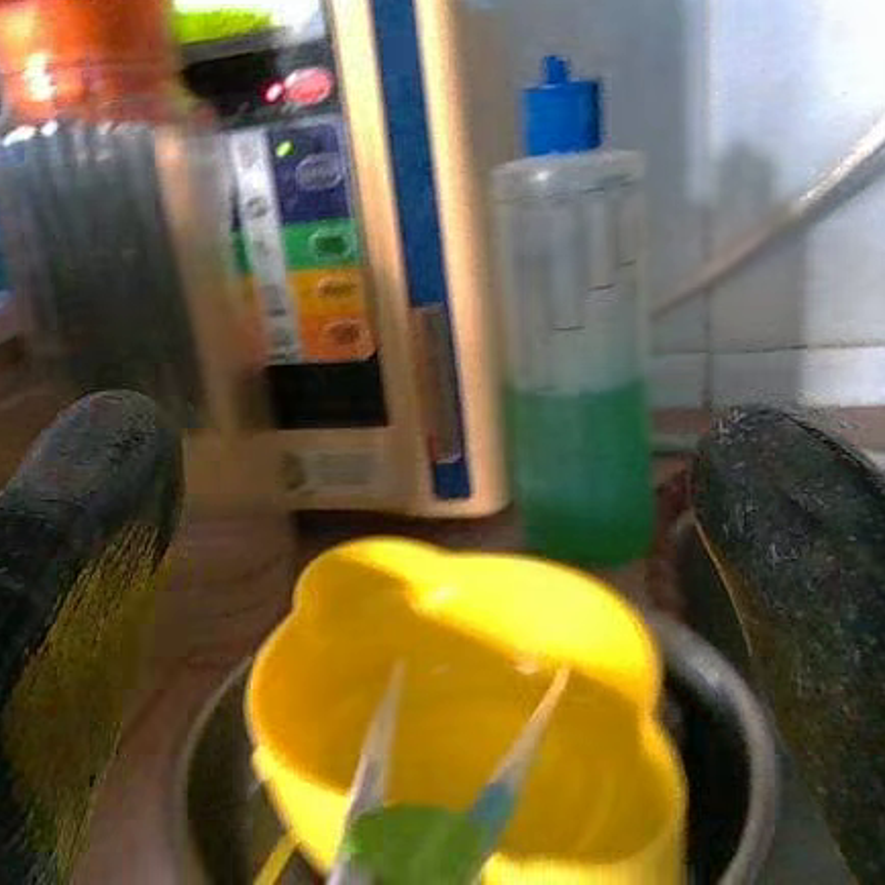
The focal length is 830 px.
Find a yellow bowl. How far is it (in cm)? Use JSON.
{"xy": [480, 629], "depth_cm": 26.1}
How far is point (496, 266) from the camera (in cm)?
33.0
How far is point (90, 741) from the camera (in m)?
0.073
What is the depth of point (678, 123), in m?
0.458
